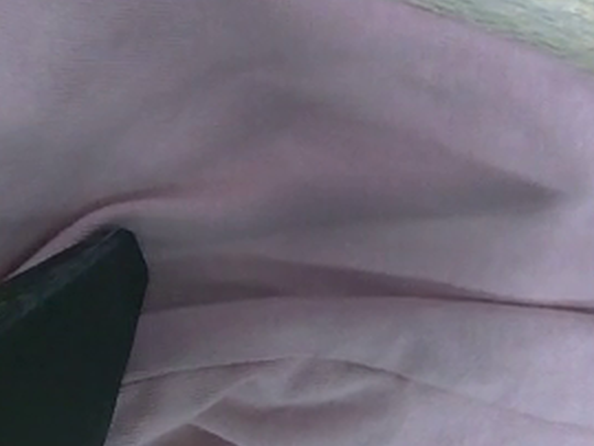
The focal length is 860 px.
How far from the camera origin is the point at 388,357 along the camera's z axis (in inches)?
6.84

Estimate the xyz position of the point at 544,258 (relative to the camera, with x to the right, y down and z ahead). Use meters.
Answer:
(0.052, 0.007, 0.176)

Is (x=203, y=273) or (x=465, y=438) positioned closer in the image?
(x=203, y=273)

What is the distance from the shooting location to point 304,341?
6.63 inches

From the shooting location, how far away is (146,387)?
16.6 centimetres

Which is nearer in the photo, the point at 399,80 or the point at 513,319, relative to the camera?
the point at 399,80

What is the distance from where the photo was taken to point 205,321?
0.165 meters

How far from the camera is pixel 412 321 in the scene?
0.568 feet

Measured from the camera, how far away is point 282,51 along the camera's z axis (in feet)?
0.486

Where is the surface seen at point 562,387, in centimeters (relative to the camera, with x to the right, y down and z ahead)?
(5.8, 3.6, 18.6)

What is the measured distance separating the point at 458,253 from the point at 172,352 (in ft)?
0.191

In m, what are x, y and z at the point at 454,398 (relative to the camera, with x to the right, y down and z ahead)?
(0.033, 0.037, 0.182)

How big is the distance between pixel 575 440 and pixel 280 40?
11.5cm

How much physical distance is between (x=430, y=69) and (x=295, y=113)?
26mm

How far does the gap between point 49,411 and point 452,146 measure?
8.4cm

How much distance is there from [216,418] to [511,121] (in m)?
0.081

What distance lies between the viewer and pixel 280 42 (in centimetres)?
14.7

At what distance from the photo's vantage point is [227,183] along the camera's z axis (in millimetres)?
157

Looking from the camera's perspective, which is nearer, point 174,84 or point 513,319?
point 174,84

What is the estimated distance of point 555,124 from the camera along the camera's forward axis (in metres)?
0.164
